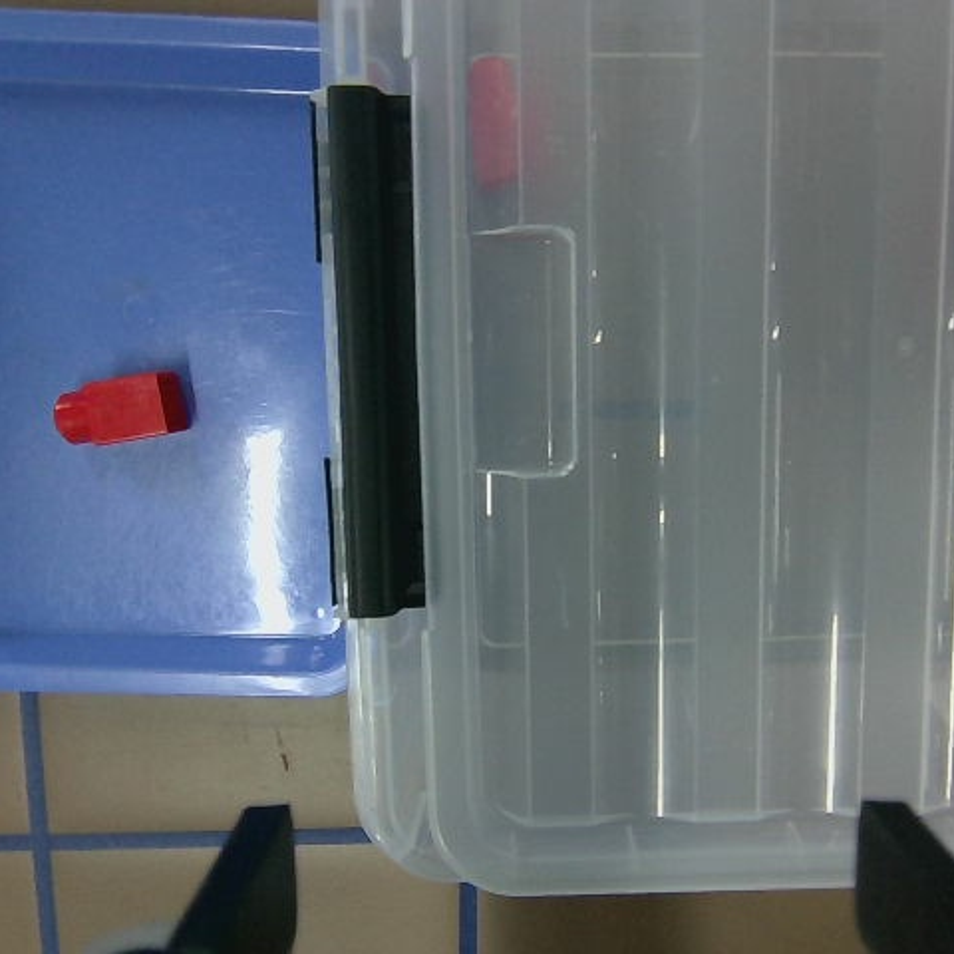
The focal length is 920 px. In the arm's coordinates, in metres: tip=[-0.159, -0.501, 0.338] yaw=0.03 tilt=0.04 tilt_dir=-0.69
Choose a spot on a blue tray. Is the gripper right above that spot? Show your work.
Blue tray: at (92, 197)
Going straight down, the gripper lands at: (516, 507)
Error right in the picture ≈ -0.214 m
Error up in the picture ≈ 0.160 m
Picture right, in the arm's axes = (cos(yaw), sin(yaw)) = (cos(0.03), sin(0.03)) = (1.000, 0.030)
Picture up, in the arm's axes = (-sin(yaw), cos(yaw)) = (-0.030, 1.000)
Move = error right × picture right + error up × picture up = -0.214 × (1.000, 0.030) + 0.160 × (-0.030, 1.000) = (-0.219, 0.154) m
New position = tip + move = (-0.159, -0.501) + (-0.219, 0.154) = (-0.378, -0.347) m
Distance to move = √((-0.219)² + 0.154²) = 0.268 m
Lined up (within 0.02 m)? 0.268 ≥ 0.02, so no
